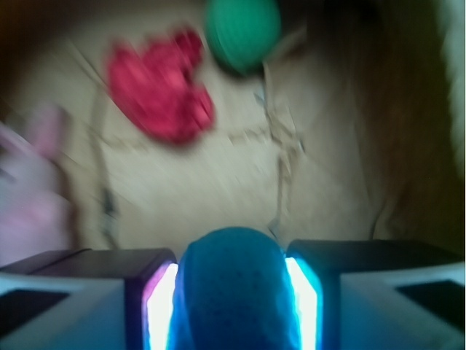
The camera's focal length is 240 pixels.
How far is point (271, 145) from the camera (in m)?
0.149
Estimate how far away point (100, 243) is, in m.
0.142
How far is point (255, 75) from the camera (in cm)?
14.8
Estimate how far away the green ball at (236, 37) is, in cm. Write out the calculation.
True span ≈ 3.9 cm
Endpoints: (206, 37), (279, 37)
Span in pixels = 279 - 206 = 73 px
Depth = focal length × true span / span in pixels = 240 × 3.9 / 73 = 12.8 cm
